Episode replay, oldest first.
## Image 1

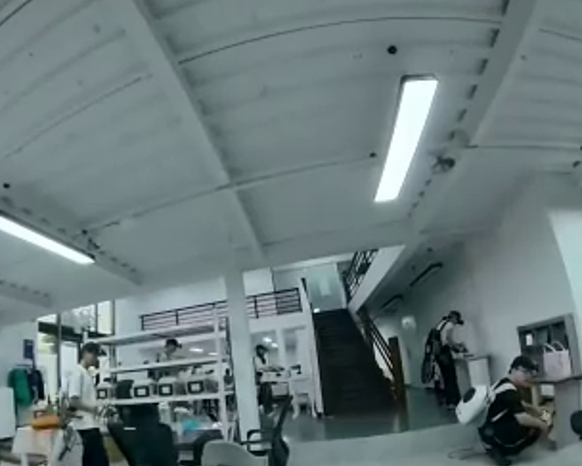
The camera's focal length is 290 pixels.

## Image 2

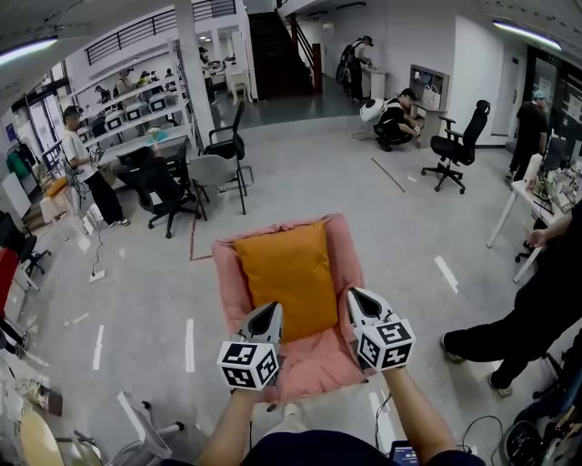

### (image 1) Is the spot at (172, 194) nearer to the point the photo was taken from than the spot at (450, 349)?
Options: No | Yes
Yes

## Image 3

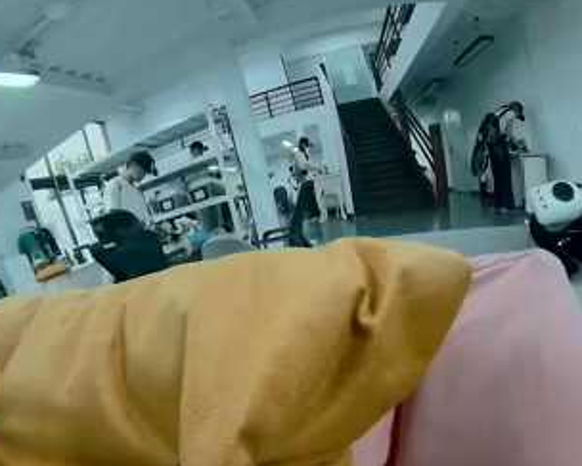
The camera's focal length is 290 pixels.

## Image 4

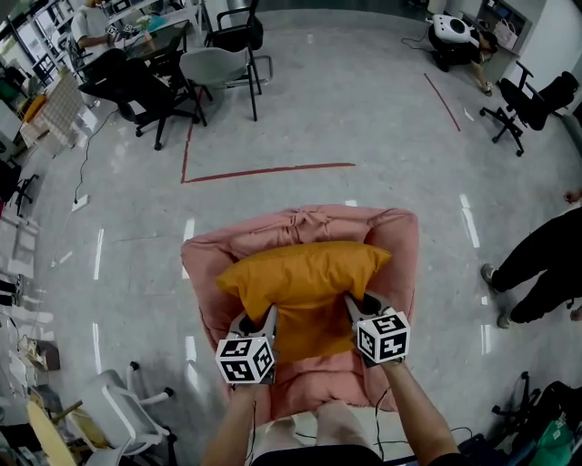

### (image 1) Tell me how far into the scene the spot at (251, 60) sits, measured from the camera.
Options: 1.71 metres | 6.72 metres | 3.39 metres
1.71 metres

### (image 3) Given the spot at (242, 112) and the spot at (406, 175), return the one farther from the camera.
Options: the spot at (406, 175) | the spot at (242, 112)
the spot at (406, 175)

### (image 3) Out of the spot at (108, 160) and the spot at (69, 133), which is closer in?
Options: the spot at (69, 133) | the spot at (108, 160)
the spot at (108, 160)

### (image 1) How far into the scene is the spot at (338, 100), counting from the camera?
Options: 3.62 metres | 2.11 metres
2.11 metres

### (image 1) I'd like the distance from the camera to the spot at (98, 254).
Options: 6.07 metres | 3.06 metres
3.06 metres

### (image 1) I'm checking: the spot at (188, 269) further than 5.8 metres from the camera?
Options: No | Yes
No

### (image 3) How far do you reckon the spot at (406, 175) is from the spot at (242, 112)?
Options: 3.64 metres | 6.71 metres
3.64 metres

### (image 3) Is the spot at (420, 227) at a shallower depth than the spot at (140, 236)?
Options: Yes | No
No

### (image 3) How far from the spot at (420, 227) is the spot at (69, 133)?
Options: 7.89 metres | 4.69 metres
4.69 metres

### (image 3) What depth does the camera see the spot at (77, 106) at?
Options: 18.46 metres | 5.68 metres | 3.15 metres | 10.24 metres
3.15 metres

